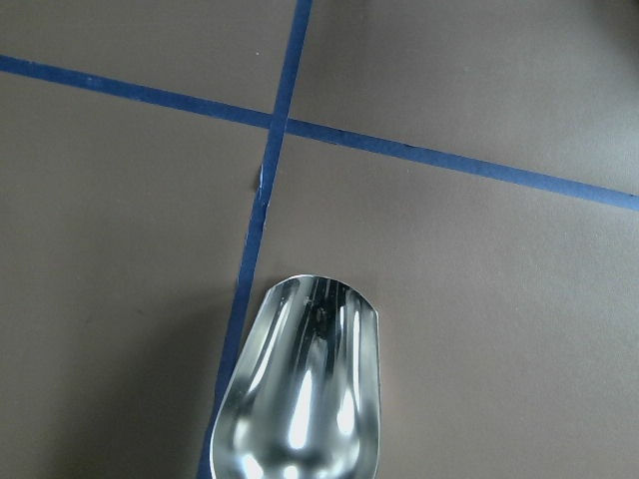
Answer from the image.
- please estimate depth for the spot at (25,115)
- Approx. 0.294m
- Is the spot at (531,286) more distant from the camera than 0.5m?
- Nope
- Depth of the spot at (202,430) from the viewer?
- Approx. 0.303m
- distance from camera to the spot at (482,291)?
- Approx. 0.314m
- Estimate depth: the spot at (465,386).
- Approx. 0.314m
- Estimate the distance between the camera and the spot at (169,63).
- Approx. 0.300m
